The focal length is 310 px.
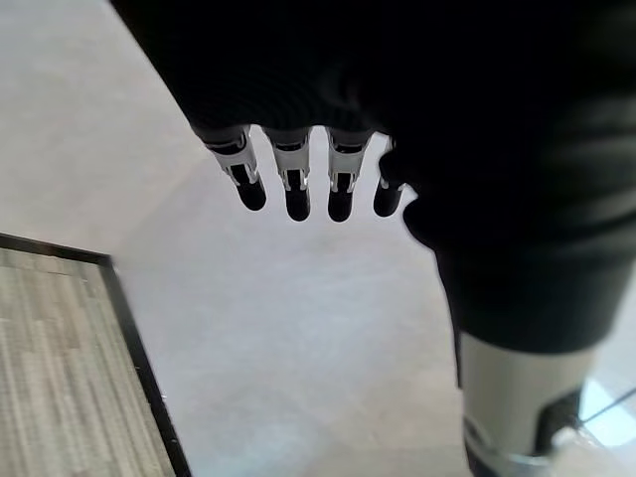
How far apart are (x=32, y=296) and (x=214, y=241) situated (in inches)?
19.66

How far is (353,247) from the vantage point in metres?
0.70

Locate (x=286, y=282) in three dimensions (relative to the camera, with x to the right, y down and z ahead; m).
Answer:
(-0.089, 0.059, 0.719)

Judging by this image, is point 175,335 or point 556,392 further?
point 175,335

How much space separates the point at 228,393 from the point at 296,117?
2.442ft

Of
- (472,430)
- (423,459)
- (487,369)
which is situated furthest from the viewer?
(423,459)

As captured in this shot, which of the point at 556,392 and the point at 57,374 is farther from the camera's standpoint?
the point at 57,374

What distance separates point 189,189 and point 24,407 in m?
0.60

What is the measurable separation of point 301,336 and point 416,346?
0.24 m

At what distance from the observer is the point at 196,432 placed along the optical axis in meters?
0.70

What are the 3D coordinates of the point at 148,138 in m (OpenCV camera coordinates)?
(-0.465, -0.314, 0.818)

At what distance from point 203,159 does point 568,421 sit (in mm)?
922

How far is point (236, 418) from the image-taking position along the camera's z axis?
26.84 inches

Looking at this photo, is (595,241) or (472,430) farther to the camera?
(472,430)

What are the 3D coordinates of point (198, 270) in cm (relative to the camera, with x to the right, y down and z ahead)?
(-32.0, 3.4, 78.4)

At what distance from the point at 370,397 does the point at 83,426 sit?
650 millimetres

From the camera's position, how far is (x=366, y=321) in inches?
25.93

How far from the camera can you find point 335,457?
61.7cm

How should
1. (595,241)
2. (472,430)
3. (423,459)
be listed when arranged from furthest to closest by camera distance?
(423,459), (472,430), (595,241)

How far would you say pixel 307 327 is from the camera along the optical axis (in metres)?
0.69

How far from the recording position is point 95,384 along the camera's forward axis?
0.78 m

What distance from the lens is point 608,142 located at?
0.04m

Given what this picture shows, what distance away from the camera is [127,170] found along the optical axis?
0.85 metres
